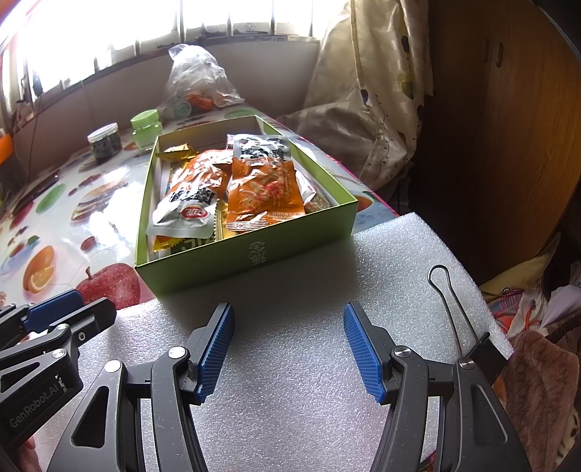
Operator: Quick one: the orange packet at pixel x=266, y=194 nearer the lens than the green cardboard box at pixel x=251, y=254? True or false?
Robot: False.
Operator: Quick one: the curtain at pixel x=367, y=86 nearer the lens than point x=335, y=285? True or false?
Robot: False.
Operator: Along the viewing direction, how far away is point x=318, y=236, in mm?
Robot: 153
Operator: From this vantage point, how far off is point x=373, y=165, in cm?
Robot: 55.3
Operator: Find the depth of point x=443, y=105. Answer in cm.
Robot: 53.2
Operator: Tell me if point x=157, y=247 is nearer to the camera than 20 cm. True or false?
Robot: True.
